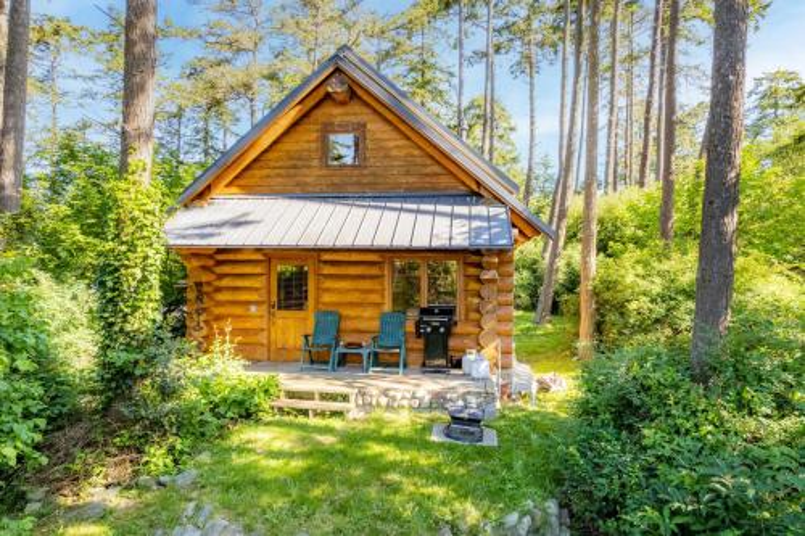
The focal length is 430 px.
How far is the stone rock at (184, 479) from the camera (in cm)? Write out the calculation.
Edge pixels: (174, 484), (198, 472)
Real size ≈ 32.8 cm
Size in the image = √((198 − 174)² + (484 − 472)²) = 27 px
Distance = focal length × real size ÷ size in the image = 430 × 32.8 ÷ 27 = 522.4 cm
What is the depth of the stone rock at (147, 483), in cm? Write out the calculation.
Edge pixels: (135, 483), (158, 484)
Real size ≈ 27.6 cm
Size in the image = √((158 − 135)² + (484 − 483)²) = 23 px
Distance = focal length × real size ÷ size in the image = 430 × 27.6 ÷ 23 = 516.0 cm
